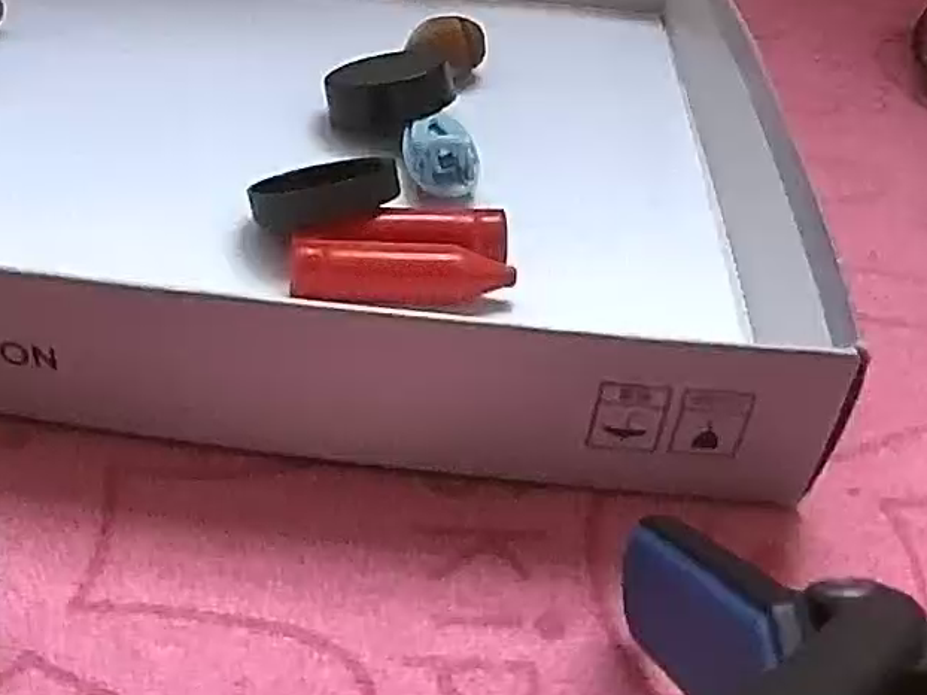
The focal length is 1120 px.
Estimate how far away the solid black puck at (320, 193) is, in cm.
24.3
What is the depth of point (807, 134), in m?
0.299
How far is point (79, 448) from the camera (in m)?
0.193
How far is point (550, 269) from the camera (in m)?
0.241
